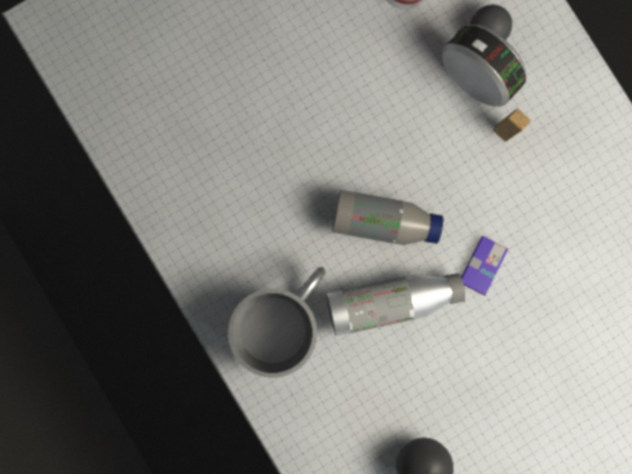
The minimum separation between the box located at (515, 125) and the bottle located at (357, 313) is 150 millimeters.
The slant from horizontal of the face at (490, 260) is 0 degrees.
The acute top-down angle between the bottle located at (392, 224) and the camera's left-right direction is 10 degrees.
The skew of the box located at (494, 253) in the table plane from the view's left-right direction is 63 degrees.
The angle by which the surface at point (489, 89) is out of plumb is 0 degrees.
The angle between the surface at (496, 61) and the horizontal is 9 degrees.
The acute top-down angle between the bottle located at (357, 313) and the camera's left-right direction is 12 degrees.
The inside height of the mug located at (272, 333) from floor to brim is 62 millimeters.
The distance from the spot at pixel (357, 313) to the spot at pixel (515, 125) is 241 millimeters.
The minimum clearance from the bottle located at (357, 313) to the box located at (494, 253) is 4 millimeters.
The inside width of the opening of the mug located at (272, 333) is 76 millimeters.
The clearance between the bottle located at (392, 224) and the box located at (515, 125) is 108 millimeters.
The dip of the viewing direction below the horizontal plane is 85 degrees.
